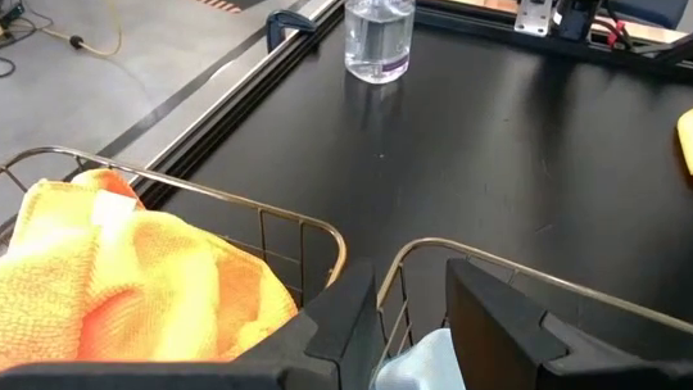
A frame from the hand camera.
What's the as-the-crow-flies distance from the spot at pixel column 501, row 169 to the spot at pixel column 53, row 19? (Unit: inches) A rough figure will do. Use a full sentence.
The spot at pixel column 501, row 169 and the spot at pixel column 53, row 19 sit about 114 in from each other.
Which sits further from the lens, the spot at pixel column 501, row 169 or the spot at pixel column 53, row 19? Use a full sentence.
Given the spot at pixel column 53, row 19 and the spot at pixel column 501, row 169, the farther one from the lens is the spot at pixel column 53, row 19.
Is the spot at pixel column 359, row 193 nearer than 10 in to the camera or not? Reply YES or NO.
NO
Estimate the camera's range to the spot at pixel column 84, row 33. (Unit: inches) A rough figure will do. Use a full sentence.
Relative to the camera, the spot at pixel column 84, row 33 sits at a depth of 93 in.
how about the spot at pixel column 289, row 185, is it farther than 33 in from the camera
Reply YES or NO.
NO
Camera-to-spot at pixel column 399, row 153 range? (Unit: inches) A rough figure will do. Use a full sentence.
The distance between the camera and the spot at pixel column 399, row 153 comes out to 18 in.
